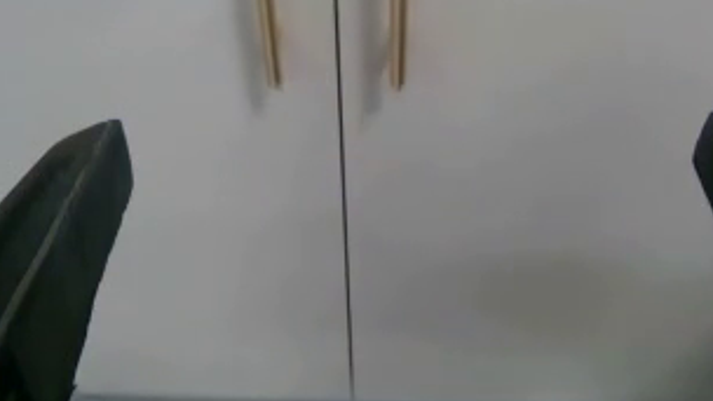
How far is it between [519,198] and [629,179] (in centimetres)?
8.1

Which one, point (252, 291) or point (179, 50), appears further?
point (252, 291)

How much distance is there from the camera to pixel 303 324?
0.72 meters

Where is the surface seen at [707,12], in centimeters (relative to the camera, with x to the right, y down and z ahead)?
(21.3, -11.5, 46.4)

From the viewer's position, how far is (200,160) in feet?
1.89

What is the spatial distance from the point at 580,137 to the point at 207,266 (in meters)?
0.33

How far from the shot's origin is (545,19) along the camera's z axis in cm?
47.3

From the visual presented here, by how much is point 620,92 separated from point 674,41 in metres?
0.05

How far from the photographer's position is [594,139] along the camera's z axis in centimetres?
54.2

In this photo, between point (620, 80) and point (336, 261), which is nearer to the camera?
point (620, 80)

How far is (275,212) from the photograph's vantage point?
24.04 inches

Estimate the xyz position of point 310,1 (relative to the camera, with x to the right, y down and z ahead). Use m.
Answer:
(-0.029, -0.123, 0.472)

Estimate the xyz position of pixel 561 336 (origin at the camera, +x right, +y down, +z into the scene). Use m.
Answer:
(0.188, 0.124, 0.715)

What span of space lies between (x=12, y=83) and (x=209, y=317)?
0.934 feet

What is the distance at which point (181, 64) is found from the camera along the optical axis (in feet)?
1.68

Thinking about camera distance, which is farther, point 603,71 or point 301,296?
point 301,296

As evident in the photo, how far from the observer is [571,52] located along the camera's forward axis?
1.608 feet

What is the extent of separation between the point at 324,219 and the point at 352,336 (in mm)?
162

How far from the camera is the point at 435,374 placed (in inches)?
30.27

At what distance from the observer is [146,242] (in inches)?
25.52

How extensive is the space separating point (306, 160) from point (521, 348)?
0.993 ft
